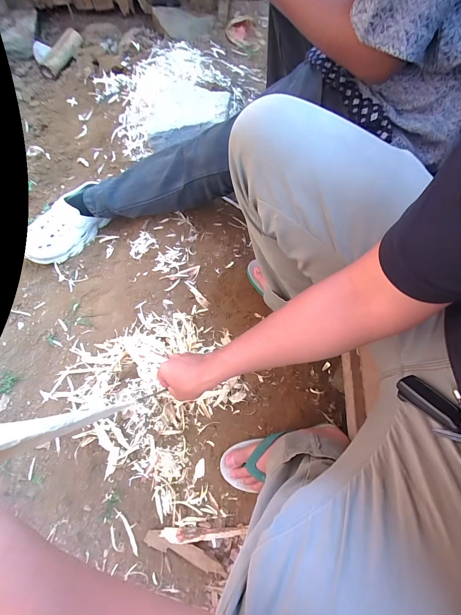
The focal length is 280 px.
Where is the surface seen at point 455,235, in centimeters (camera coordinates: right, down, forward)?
(16.1, -5.2, 19.8)

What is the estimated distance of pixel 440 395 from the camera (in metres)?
0.308

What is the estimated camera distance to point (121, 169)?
0.837 m

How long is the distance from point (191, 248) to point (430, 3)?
54.8cm

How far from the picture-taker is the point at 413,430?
0.998 feet

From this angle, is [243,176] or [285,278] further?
[285,278]

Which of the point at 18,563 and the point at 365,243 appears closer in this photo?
the point at 18,563

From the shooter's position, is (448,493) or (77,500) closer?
(448,493)

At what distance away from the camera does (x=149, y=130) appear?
2.837 feet

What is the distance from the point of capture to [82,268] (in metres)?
0.747

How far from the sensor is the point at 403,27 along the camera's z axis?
0.355 metres

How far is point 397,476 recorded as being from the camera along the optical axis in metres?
0.270

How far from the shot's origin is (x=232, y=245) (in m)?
0.726

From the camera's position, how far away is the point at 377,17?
1.180 ft

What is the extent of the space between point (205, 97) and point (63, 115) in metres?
0.573

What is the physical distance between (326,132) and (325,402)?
0.532 metres

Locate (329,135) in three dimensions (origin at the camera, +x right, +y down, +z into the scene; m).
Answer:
(0.118, -0.204, 0.329)

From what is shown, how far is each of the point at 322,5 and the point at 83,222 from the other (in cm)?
65.5

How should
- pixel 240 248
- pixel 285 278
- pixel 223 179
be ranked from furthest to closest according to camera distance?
1. pixel 240 248
2. pixel 223 179
3. pixel 285 278

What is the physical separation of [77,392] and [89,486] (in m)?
0.194

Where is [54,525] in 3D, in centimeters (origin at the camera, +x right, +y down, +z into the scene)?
(-36.1, 44.7, 56.6)

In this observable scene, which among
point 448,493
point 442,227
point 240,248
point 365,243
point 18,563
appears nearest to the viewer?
point 18,563

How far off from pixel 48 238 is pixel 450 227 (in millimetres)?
808
